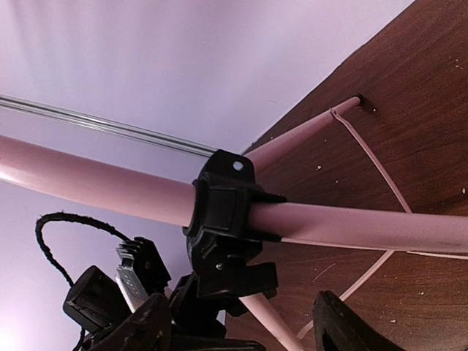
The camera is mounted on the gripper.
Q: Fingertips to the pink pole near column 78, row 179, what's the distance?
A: The pink pole near column 78, row 179 is 0.08 m away.
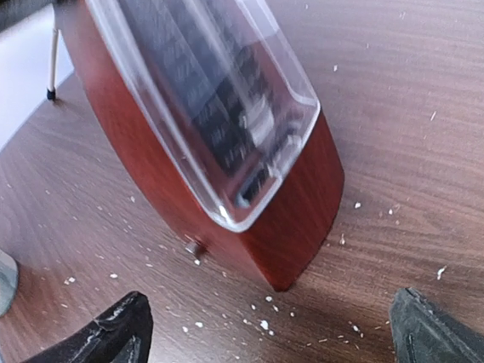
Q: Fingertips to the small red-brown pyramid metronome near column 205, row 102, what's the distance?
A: The small red-brown pyramid metronome near column 205, row 102 is 0.08 m away.
